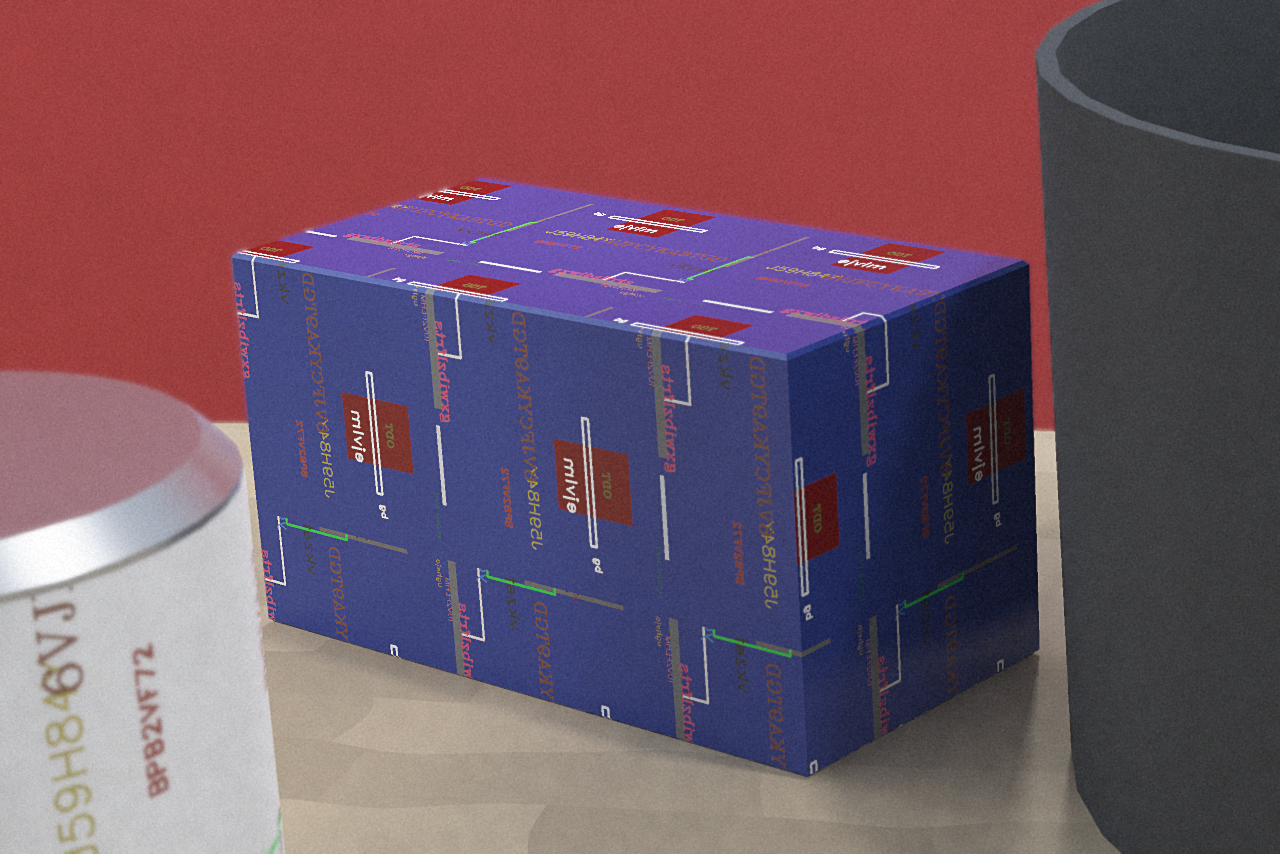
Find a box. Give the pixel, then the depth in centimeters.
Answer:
[649,460], 52.3 centimeters

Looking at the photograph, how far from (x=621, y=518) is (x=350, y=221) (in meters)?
0.10

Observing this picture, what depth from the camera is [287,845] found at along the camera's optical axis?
1.664 feet

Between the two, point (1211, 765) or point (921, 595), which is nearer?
point (1211, 765)

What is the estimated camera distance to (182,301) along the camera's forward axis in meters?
3.03

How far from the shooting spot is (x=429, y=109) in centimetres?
294.4

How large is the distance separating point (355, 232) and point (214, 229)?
2.44 m

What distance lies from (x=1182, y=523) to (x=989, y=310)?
9.6 cm

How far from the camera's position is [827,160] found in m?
2.91

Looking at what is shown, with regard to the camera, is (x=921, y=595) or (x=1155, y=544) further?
(x=921, y=595)

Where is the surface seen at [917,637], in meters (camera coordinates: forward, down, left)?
(0.535, 0.035, -0.046)

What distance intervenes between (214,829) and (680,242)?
0.25 meters

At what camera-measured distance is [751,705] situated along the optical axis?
0.52 meters

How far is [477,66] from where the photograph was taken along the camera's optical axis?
2926mm

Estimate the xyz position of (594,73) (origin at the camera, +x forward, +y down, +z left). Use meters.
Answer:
(2.915, -0.320, 0.041)

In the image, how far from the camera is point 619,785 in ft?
1.71

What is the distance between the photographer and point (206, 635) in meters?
0.34
